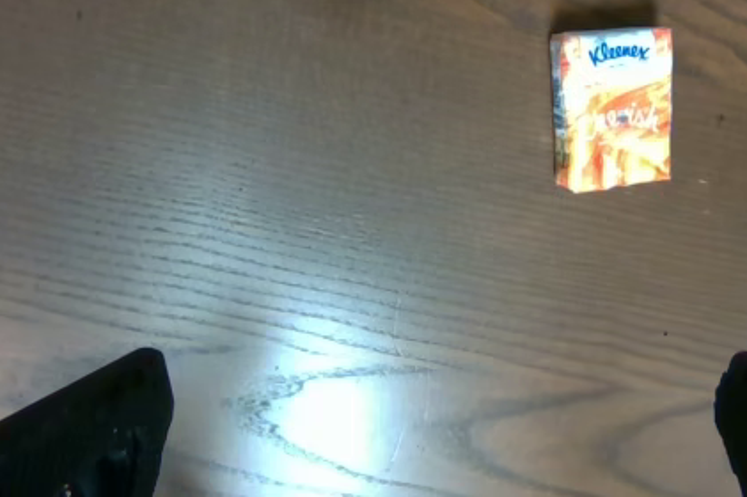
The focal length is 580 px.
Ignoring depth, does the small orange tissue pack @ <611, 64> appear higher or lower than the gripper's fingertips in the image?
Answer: Higher
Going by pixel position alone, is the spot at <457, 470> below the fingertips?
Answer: Yes
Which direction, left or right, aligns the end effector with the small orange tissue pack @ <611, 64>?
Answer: Right
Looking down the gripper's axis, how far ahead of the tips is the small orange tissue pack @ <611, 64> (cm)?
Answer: 18.7 centimeters
